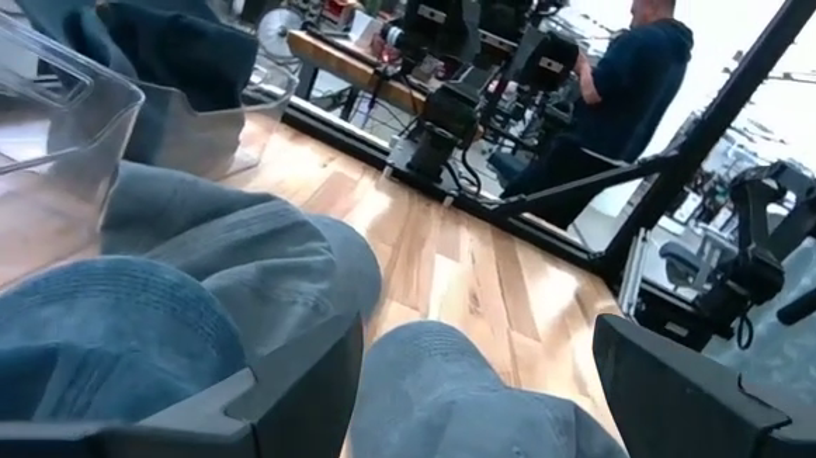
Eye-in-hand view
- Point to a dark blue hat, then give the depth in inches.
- 108,337, 8.2 inches
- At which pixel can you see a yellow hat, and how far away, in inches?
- I'd need a view that shows the yellow hat, and this one doesn't.
